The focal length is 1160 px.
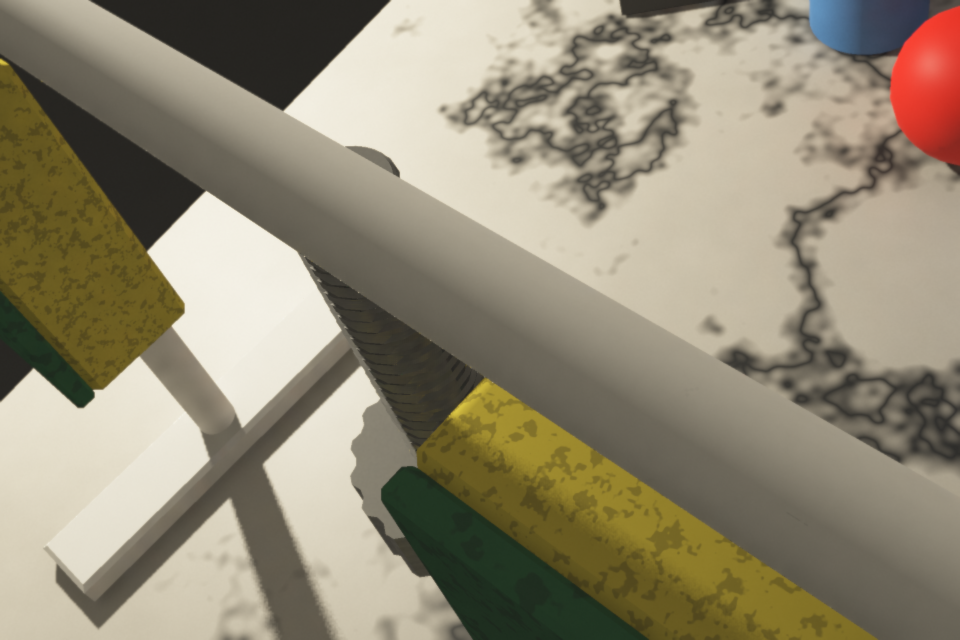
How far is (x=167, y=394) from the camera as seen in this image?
489 millimetres

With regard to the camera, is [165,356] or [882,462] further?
[165,356]

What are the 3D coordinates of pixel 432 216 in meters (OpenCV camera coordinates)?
(-0.006, -0.013, 0.142)

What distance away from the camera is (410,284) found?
0.456ft

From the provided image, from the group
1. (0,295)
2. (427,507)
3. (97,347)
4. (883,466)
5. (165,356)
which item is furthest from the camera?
(165,356)

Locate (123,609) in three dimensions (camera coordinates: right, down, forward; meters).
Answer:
(-0.133, 0.108, 0.433)

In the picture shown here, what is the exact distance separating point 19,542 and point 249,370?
113mm

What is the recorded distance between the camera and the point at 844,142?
48.3cm

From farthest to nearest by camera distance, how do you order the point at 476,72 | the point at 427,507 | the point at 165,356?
the point at 476,72
the point at 165,356
the point at 427,507

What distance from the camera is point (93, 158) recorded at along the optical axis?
1.62 meters

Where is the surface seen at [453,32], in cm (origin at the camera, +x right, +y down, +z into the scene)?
(-1.3, -14.4, 58.3)

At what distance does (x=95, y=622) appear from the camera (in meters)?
0.43

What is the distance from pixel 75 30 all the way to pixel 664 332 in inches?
4.34

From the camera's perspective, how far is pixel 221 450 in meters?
0.45

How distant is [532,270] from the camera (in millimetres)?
134

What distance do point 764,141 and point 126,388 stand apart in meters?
0.29

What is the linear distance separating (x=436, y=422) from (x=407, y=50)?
399 mm

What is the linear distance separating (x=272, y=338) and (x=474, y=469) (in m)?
0.34

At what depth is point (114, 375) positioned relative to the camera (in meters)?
0.31

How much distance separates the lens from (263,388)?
46.4 cm

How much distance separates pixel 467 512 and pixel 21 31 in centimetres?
11.0

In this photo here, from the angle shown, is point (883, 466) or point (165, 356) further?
point (165, 356)

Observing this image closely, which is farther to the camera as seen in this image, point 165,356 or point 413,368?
point 165,356
